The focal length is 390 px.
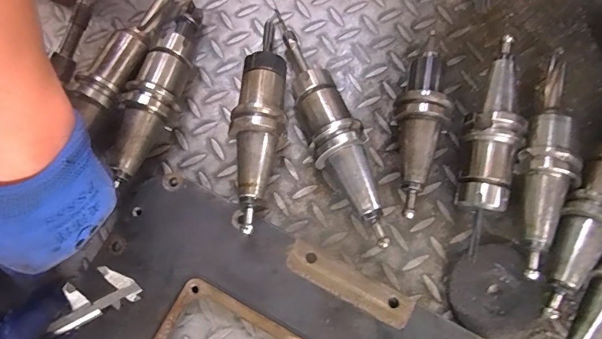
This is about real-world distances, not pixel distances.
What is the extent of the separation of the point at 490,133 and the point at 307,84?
19.1cm

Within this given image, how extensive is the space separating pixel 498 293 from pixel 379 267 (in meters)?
0.12

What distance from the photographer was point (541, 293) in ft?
1.31

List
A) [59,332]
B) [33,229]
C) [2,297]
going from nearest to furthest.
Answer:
[33,229] → [59,332] → [2,297]

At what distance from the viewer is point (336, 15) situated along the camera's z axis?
49.3cm

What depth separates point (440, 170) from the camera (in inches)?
17.49

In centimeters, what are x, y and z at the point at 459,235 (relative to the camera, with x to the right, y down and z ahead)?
(16.7, 7.0, 42.0)

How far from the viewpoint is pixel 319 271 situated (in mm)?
388

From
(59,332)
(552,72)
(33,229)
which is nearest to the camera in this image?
(33,229)

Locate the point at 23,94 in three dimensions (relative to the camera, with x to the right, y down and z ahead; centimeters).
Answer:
(-15.5, -4.2, 21.5)

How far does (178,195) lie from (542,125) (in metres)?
0.39

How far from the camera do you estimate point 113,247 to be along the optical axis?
15.58 inches

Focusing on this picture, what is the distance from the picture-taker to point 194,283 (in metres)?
0.38

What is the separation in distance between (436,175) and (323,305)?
18.8 cm

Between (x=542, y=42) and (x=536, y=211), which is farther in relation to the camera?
(x=542, y=42)

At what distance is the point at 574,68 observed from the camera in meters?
0.48

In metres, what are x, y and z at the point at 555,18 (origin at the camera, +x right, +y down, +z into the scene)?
(0.313, -0.186, 0.496)

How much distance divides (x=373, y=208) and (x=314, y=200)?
2.94 inches

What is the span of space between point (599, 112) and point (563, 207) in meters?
0.15

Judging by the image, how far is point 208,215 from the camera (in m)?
0.41

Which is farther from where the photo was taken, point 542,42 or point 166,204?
point 542,42

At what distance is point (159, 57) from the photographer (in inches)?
16.71

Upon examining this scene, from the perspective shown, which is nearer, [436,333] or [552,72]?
[436,333]
